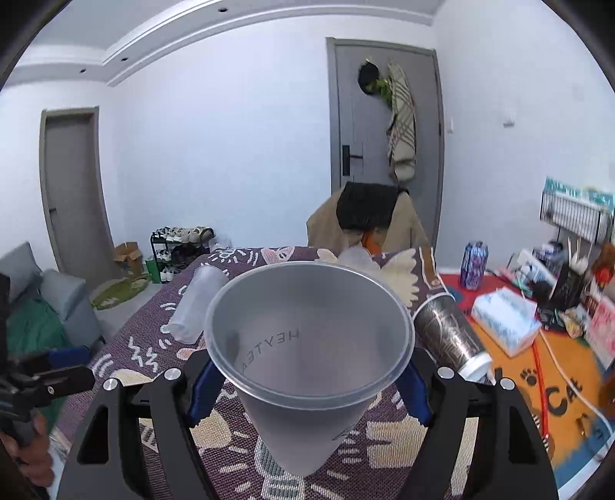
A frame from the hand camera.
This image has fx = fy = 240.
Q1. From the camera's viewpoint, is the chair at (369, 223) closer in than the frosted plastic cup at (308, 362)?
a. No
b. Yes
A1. a

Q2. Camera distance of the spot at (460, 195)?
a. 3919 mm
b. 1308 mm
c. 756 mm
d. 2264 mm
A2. b

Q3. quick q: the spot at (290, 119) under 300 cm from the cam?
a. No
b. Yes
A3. b

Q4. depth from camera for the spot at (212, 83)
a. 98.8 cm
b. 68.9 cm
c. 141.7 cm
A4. c

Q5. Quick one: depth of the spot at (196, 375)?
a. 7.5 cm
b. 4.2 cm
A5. a

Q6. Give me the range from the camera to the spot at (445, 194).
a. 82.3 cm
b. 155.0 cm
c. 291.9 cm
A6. b

